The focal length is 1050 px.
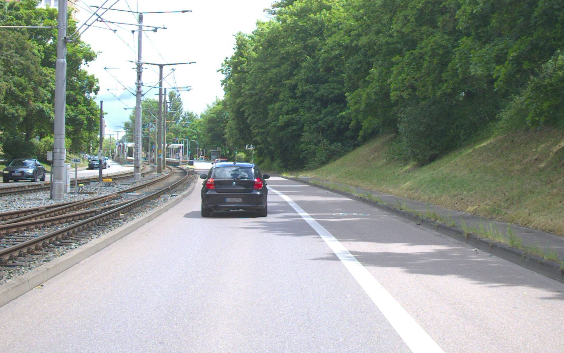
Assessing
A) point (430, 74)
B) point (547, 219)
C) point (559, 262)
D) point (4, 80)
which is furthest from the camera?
point (4, 80)

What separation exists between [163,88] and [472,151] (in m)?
30.0

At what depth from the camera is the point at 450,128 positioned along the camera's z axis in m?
45.5

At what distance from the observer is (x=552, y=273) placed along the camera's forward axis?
1375 cm

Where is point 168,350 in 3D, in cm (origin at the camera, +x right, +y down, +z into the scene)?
(-92, 139, 847)

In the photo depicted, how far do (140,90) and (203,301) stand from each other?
57.2 meters

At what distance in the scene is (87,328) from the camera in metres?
9.39

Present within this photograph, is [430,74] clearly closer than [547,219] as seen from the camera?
No

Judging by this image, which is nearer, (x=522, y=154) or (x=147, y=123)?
(x=522, y=154)

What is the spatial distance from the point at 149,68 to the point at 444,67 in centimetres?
2628

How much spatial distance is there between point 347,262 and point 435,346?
6965mm

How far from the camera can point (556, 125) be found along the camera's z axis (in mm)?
29415

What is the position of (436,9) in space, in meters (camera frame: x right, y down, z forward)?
(6.67, -7.10, 45.22)

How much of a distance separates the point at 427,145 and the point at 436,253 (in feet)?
95.6

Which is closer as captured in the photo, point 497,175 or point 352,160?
point 497,175

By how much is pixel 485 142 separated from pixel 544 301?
32.7 meters

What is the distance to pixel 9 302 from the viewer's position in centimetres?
1047

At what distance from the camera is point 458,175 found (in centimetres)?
3658

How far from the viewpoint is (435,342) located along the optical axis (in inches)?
348

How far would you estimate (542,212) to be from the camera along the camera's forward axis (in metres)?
21.6

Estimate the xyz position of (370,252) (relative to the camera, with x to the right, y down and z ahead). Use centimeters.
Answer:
(143, 124, 1713)

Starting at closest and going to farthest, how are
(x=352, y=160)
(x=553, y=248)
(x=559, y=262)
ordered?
(x=559, y=262) < (x=553, y=248) < (x=352, y=160)

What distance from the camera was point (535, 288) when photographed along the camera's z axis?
12518 mm
